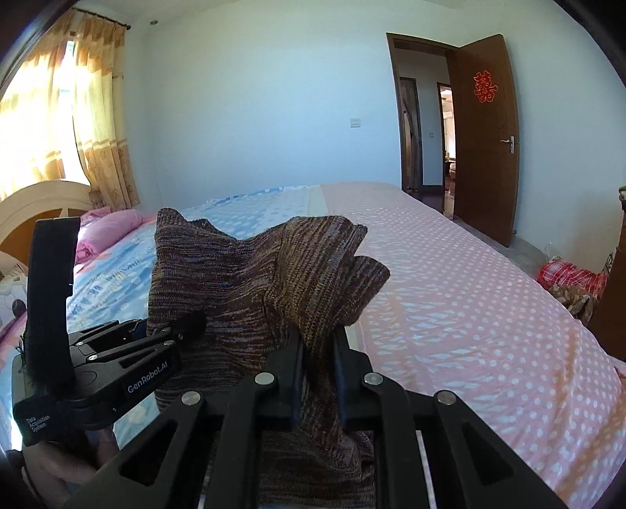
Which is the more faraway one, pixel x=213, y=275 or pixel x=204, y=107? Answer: Pixel x=204, y=107 sits farther back.
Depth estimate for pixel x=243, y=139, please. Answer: About 190.0 cm.
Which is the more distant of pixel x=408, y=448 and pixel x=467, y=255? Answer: I think pixel x=467, y=255.
